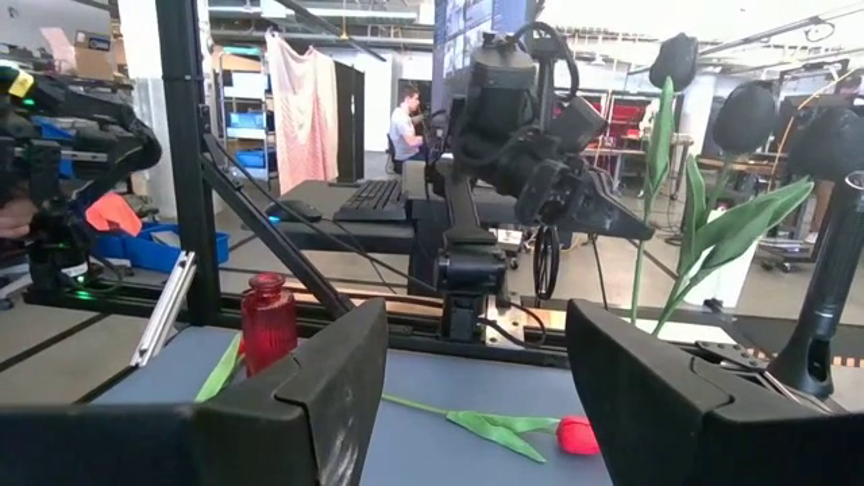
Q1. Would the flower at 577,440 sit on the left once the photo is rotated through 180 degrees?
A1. yes

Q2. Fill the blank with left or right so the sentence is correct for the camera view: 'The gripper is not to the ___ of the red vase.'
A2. left

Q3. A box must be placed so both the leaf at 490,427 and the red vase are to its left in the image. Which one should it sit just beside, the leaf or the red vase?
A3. the leaf

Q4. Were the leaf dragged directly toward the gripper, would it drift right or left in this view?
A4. left

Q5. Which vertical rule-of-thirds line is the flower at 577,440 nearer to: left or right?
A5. right

